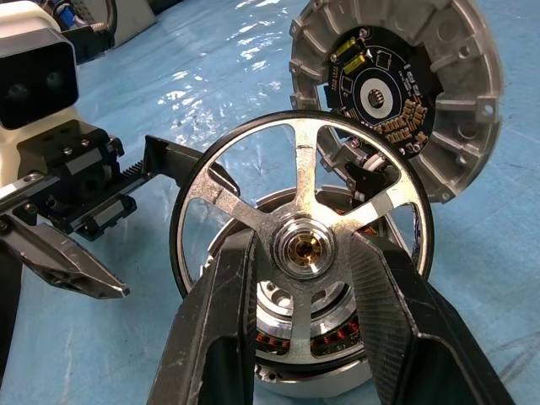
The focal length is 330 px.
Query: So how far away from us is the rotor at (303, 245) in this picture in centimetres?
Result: 9.7 cm
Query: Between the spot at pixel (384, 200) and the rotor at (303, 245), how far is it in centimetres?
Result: 2.8 cm
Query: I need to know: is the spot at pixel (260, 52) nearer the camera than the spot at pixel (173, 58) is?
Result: Yes
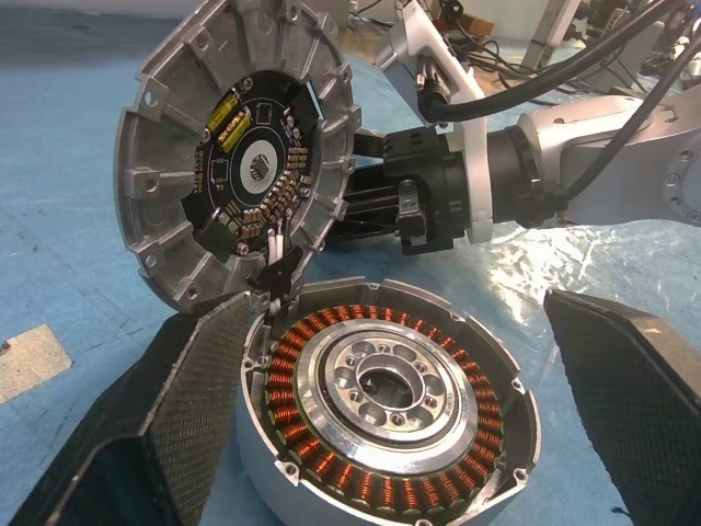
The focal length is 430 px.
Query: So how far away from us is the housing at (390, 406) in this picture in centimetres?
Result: 13.8 cm
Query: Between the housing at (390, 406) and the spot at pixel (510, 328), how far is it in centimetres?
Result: 11.0 cm
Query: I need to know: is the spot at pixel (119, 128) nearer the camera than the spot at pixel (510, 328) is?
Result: Yes
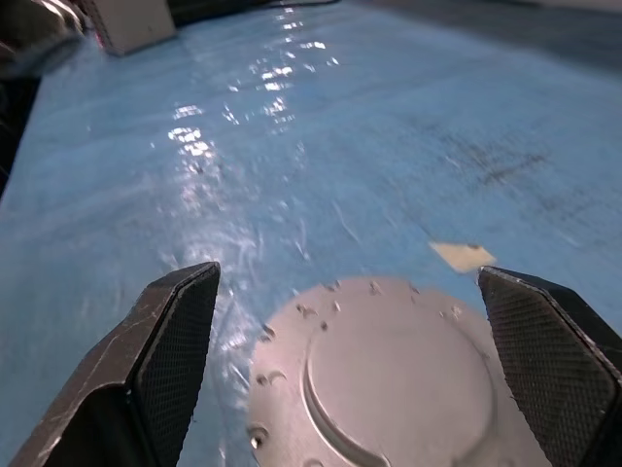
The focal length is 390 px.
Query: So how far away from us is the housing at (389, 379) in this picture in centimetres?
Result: 10.1 cm
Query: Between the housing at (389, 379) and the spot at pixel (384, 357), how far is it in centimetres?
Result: 0.7 cm
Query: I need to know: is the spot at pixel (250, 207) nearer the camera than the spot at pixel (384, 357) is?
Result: No
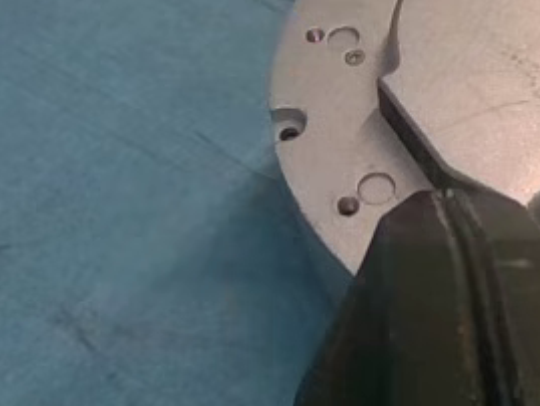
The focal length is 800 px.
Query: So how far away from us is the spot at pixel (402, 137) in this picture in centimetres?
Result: 11.3 cm
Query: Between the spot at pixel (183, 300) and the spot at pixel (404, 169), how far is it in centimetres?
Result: 4.6 cm
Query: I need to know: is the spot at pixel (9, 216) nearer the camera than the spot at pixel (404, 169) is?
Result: No
